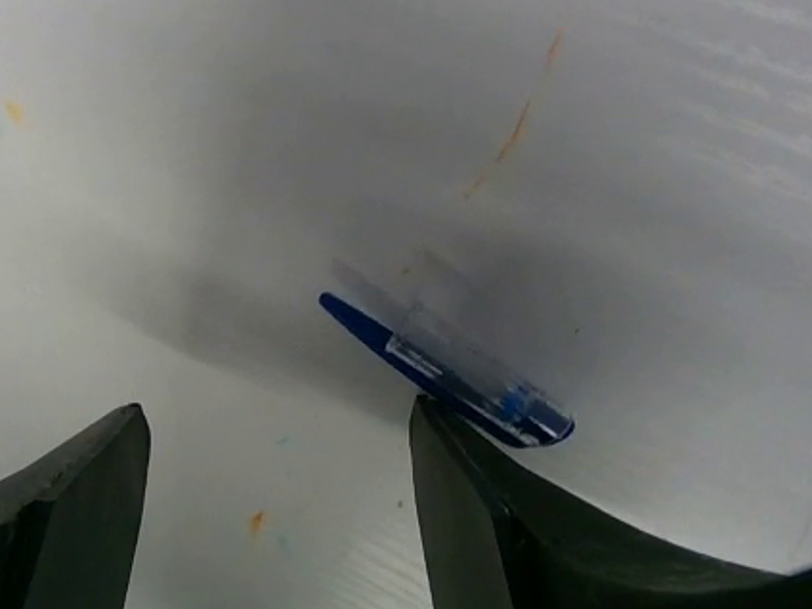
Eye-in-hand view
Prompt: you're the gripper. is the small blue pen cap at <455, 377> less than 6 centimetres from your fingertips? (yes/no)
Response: yes

